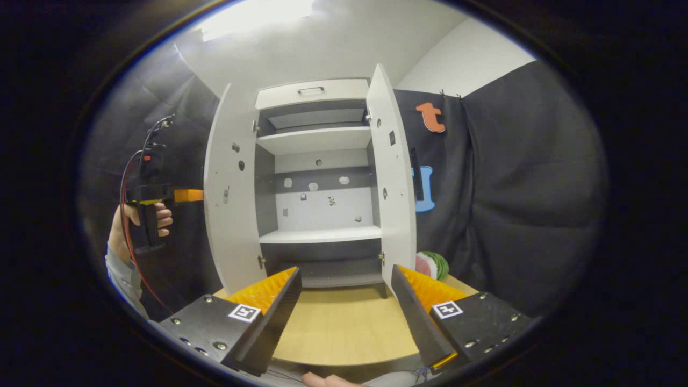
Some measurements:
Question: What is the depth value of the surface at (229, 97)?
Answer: roughly 39.3 centimeters

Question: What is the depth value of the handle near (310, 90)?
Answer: roughly 60.1 centimeters

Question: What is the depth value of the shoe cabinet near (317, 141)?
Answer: roughly 72.5 centimeters

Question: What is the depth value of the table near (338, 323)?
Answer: roughly 47.8 centimeters

